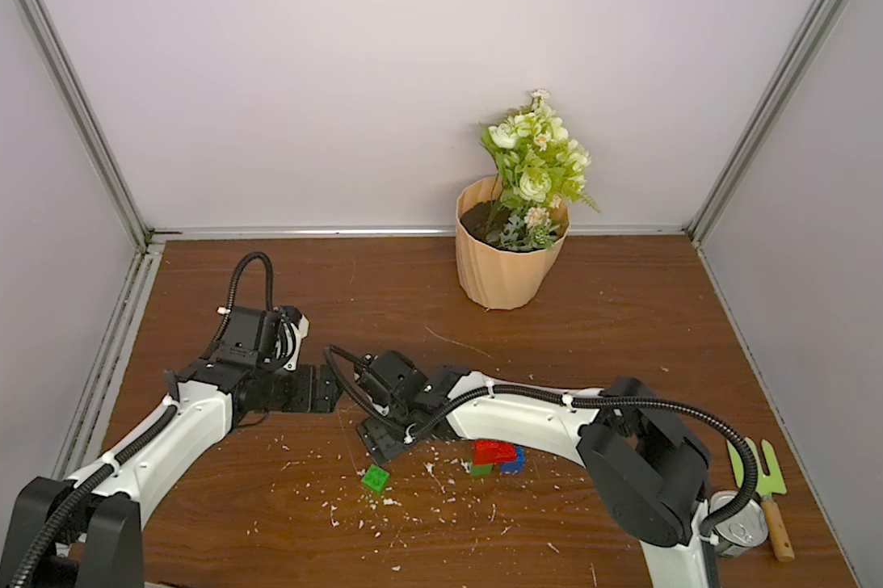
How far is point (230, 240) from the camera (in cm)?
123.3
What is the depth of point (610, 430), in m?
0.547
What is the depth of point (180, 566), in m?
0.826
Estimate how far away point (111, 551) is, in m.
0.428
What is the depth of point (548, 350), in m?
1.046
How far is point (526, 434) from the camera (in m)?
0.587
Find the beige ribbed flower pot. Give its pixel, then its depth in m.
(494, 278), 1.003 m
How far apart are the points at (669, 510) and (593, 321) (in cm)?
62.3
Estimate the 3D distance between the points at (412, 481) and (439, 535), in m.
0.087
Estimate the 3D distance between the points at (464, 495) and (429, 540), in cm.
8.6
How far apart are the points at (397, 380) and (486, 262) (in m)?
0.325
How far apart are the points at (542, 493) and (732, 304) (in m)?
0.610
